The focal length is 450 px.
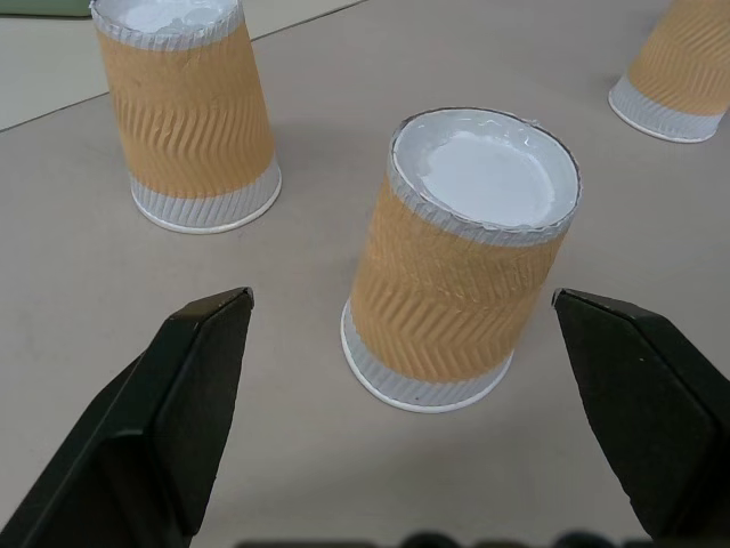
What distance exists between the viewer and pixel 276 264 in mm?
202

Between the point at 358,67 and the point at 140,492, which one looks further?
the point at 358,67

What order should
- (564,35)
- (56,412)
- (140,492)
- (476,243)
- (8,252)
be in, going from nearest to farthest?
1. (140,492)
2. (476,243)
3. (56,412)
4. (8,252)
5. (564,35)

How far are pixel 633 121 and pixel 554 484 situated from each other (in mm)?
250

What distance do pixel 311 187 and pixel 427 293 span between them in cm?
12.0

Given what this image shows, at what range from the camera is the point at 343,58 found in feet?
1.030

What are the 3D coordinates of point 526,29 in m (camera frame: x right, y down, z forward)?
(0.132, -0.203, 0.363)

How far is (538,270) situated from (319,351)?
88 mm

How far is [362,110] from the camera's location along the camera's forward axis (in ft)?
0.909

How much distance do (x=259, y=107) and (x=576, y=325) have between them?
0.156 m

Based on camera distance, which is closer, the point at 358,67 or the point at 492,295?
the point at 492,295

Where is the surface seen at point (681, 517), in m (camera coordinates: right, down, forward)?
(0.046, 0.035, 0.064)

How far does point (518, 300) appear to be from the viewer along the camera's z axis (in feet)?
0.457

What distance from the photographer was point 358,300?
16.3 cm

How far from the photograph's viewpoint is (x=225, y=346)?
0.084m

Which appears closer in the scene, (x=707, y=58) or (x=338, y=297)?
(x=338, y=297)

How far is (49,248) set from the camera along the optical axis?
0.662 feet

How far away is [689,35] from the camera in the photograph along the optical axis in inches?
9.94

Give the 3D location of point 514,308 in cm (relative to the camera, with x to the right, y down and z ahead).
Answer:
(4.7, 1.0, 14.1)

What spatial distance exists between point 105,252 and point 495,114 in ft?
0.572

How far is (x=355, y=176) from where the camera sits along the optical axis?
24.1 centimetres

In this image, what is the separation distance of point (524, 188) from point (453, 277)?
33 millimetres

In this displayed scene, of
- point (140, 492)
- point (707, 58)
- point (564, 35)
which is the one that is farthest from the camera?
point (564, 35)
